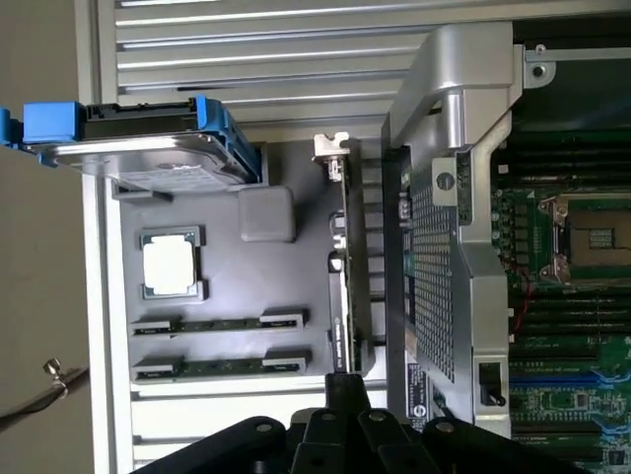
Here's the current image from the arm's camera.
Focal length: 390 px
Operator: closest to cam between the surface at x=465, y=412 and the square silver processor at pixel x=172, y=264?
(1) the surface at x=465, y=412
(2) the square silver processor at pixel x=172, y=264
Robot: 1
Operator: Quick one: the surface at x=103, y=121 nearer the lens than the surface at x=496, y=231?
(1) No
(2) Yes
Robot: 2
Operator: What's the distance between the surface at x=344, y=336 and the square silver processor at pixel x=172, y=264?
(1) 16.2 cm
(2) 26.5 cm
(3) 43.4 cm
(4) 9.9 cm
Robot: 1
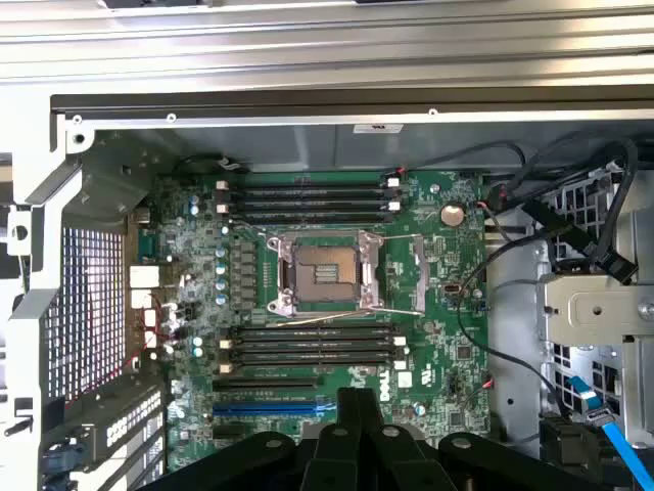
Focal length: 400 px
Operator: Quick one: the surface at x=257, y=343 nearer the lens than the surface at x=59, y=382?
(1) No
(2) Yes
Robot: 1
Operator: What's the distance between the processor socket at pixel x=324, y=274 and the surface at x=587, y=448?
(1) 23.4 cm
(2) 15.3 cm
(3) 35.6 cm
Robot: 1
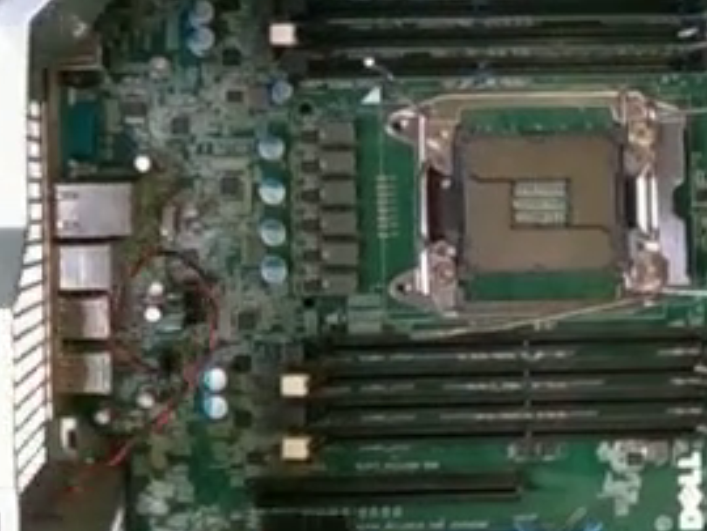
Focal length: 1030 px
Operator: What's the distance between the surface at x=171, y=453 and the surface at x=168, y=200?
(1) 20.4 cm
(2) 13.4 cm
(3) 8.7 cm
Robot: 3
